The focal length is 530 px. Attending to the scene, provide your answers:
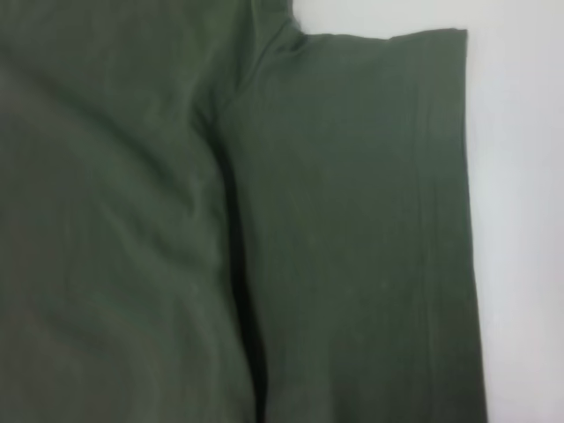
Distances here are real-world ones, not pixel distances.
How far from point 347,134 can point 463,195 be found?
2.32 inches

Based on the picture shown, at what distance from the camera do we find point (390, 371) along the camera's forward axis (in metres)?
0.211

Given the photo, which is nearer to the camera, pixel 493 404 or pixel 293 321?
pixel 493 404

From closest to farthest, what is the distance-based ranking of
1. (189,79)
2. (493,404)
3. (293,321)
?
(493,404), (293,321), (189,79)

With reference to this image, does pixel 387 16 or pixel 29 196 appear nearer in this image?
pixel 387 16

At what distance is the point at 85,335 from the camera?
0.886 ft

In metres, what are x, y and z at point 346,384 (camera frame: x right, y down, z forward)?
(0.024, 0.069, 0.216)

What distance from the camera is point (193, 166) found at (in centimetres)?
26.5

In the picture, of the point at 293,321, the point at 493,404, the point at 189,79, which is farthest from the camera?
the point at 189,79

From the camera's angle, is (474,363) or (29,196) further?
(29,196)

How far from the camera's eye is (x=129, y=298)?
0.265 m

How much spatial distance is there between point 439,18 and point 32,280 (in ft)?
0.820

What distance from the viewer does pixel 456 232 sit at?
216 mm

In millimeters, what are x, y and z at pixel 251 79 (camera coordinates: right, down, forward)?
(-18, -68, 273)

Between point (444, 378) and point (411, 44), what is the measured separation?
5.75 inches

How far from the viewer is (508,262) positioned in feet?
0.683

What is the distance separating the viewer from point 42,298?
28.9cm

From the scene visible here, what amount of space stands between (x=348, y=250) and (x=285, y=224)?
0.110 ft

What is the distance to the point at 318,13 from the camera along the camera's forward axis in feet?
0.901

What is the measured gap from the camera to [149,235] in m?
0.270

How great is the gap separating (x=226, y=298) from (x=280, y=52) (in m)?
0.127

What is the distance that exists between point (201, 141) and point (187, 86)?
0.132 ft

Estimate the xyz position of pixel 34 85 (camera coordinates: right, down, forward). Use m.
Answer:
(-0.161, -0.081, 0.344)
